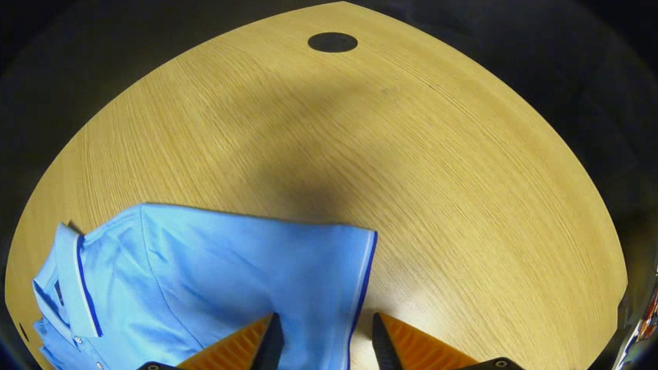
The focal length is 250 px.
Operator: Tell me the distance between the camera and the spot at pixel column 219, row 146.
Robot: 17 centimeters
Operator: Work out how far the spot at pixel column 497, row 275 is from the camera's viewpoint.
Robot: 13 centimeters
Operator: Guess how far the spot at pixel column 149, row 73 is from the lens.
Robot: 22 centimeters
